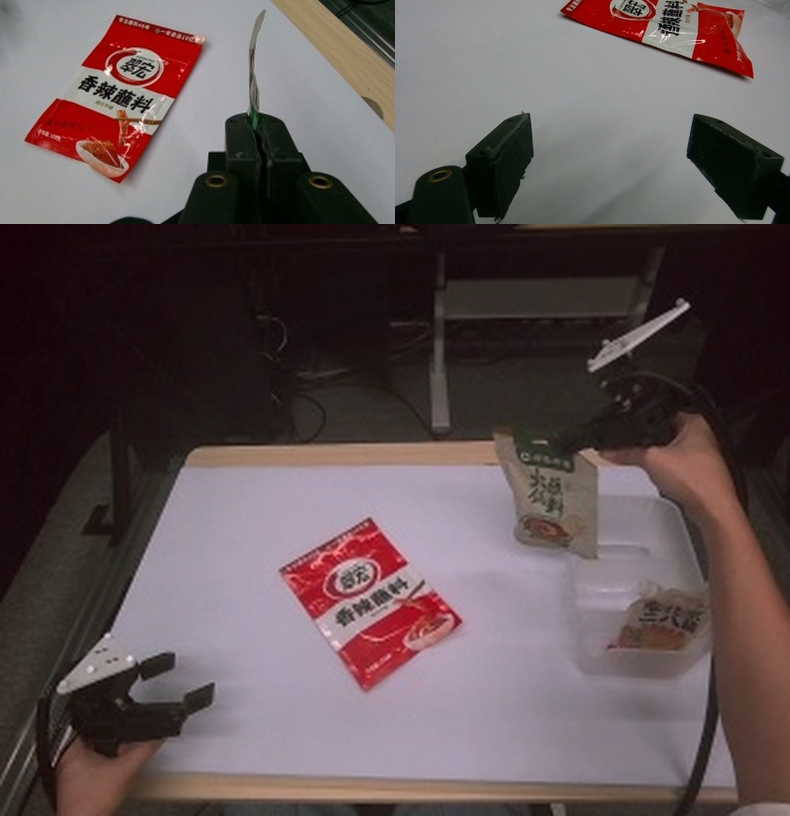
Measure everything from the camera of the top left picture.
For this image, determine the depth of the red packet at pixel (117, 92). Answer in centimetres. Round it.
Approximately 39 centimetres
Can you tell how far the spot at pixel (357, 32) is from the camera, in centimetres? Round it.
Approximately 121 centimetres
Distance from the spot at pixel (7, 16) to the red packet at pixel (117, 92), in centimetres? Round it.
Approximately 28 centimetres
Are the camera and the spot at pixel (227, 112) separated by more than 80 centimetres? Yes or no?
No
